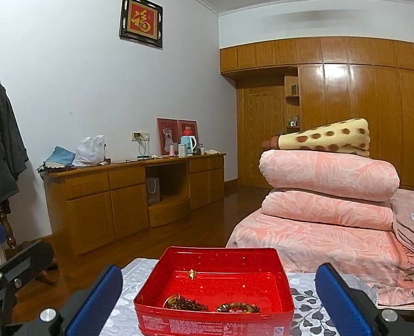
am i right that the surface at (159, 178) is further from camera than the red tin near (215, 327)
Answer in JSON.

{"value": true}

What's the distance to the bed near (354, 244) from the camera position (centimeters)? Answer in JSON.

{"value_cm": 72.3}

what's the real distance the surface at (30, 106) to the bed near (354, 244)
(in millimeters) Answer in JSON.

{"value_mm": 2263}

